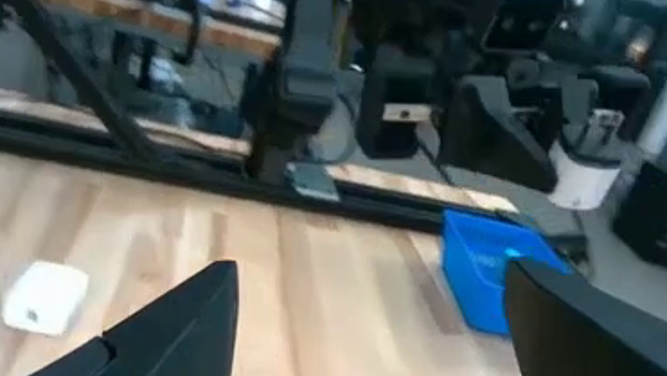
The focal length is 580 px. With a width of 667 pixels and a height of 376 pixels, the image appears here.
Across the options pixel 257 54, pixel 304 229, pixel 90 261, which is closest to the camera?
pixel 90 261

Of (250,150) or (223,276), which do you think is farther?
(250,150)

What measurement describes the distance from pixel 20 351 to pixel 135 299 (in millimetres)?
95

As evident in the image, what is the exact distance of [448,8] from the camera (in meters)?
0.409

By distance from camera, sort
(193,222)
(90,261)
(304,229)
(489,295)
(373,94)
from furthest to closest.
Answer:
(304,229)
(193,222)
(489,295)
(90,261)
(373,94)

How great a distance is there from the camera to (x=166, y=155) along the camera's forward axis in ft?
2.153

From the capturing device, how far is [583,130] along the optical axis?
0.333 m

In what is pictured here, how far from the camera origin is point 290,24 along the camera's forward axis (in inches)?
24.10

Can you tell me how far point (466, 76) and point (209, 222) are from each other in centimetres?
33.1

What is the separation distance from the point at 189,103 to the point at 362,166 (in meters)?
2.229

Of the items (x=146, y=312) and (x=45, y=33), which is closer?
(x=146, y=312)

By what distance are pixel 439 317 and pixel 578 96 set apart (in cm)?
27.8

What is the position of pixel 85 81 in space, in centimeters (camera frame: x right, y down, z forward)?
(-25.2, -10.8, 59.0)

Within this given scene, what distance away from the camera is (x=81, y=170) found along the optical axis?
622 mm

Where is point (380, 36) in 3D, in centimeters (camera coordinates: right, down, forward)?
(3.7, -12.0, 46.5)

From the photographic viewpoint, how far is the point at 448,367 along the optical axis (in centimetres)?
48.8

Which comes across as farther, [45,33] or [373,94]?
[45,33]

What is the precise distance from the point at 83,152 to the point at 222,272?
0.583 meters

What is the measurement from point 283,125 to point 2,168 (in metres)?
0.285

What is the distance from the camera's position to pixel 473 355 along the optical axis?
51.5 centimetres

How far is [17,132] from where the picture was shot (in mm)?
618

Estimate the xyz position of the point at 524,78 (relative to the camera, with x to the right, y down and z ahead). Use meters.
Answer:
(0.119, -0.069, 0.365)

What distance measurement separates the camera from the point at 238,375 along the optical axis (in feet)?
1.351
